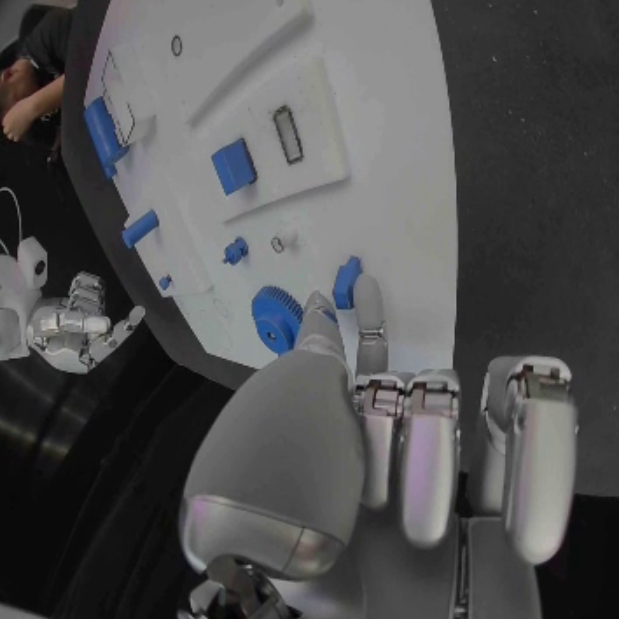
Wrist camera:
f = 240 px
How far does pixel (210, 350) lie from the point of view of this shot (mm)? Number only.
379
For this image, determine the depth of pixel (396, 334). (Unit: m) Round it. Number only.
0.16
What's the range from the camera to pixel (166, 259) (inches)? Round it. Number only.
10
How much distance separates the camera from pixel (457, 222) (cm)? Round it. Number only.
10
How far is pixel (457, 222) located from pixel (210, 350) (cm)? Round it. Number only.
38
